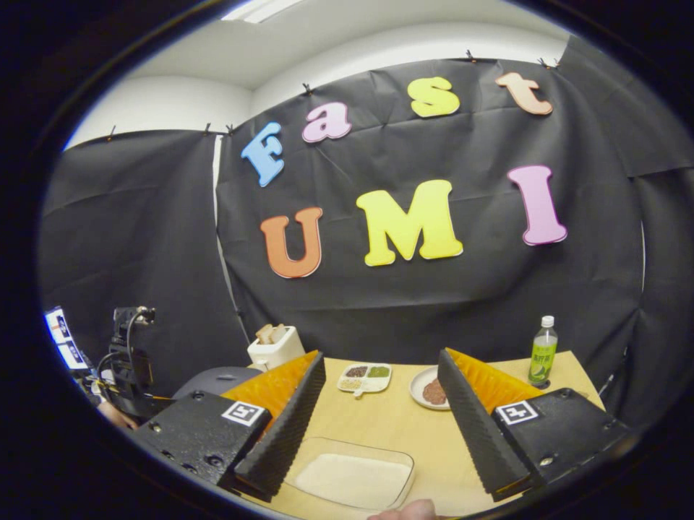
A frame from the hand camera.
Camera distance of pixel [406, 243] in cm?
77.0 centimetres.

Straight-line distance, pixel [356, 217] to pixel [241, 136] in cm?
87.6 centimetres.

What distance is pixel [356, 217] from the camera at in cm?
84.3 centimetres.

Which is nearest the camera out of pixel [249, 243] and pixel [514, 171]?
Pixel [514, 171].

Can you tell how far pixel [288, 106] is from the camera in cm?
90.8 centimetres.

